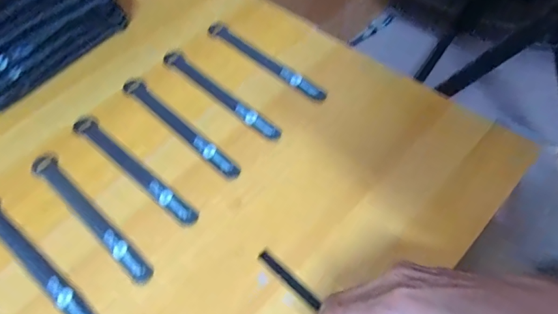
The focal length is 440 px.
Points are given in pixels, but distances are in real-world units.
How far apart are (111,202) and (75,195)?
40mm

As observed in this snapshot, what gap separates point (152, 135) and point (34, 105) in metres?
0.178

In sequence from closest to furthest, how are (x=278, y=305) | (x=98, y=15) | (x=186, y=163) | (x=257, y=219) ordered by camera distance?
1. (x=278, y=305)
2. (x=257, y=219)
3. (x=186, y=163)
4. (x=98, y=15)

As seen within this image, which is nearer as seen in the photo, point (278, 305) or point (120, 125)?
point (278, 305)

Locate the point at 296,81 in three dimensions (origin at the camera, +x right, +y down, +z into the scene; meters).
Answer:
(0.020, -0.088, 0.508)

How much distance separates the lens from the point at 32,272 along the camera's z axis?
396 millimetres

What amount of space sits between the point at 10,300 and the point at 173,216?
0.156m

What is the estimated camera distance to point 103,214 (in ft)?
1.402

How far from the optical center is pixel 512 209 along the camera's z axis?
2.531ft

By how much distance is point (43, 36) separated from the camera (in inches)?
20.50

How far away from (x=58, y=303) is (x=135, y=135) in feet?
0.611

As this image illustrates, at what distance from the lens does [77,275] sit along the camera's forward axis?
0.393 m

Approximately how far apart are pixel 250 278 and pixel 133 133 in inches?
8.49

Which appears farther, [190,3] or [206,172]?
[190,3]

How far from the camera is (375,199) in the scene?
1.364 ft

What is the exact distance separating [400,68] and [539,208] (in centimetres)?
66.5

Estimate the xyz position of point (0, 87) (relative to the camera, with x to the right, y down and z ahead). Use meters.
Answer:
(-0.326, -0.081, 0.512)

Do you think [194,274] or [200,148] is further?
[200,148]

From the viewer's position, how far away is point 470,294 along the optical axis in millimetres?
257

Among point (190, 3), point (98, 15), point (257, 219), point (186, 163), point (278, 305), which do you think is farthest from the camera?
point (190, 3)

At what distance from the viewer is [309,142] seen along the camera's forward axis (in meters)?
0.463

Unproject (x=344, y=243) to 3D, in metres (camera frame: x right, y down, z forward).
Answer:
(0.059, 0.077, 0.391)

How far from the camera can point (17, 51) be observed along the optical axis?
20.03 inches
